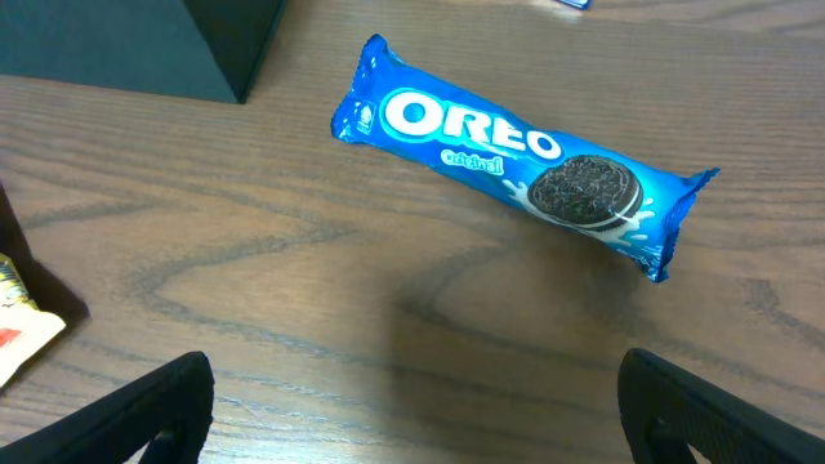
Query: Would moving right or moving left take the gripper away from the yellow packet?
Result: right
Query: right or left: where does the yellow packet have to go to get to the blue Oreo pack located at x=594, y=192?
Result: right
Query: Relative to the blue Oreo pack, is the yellow packet up or down in the image?
Result: down
Query: Along the gripper's pointing axis, does a displacement of 5 cm bring the fingertips beyond the plane level with the yellow packet? True or false?
Result: false
